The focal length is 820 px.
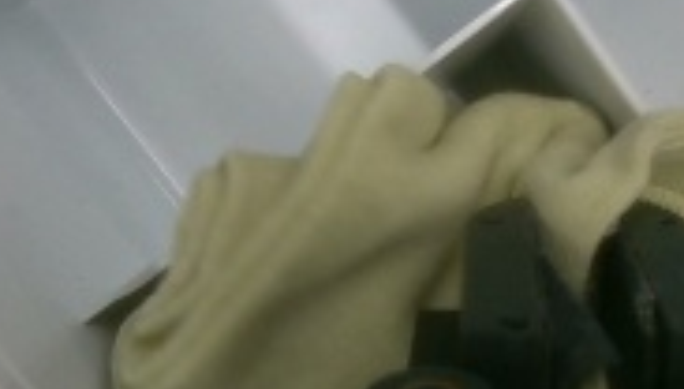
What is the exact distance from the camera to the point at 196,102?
0.168m

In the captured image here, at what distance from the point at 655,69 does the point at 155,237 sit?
103mm

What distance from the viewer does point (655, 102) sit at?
6.31 inches

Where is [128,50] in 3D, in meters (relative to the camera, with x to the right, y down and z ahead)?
(-0.040, -0.028, 0.169)

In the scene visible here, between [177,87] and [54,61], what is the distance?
0.022 metres

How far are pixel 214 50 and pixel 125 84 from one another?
0.73 inches

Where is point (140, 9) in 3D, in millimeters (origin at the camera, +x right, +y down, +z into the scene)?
(-38, -36, 168)

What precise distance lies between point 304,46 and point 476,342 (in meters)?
0.104

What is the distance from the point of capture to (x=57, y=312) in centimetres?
11.1

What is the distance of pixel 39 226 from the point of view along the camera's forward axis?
0.403ft

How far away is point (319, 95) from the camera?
6.52 inches

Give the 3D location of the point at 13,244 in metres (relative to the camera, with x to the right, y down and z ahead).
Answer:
(-0.041, 0.007, 0.114)

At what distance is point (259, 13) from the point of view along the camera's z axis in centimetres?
16.6

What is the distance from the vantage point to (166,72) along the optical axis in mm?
168

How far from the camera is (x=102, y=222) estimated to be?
140mm

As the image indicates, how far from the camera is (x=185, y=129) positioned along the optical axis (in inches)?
6.61
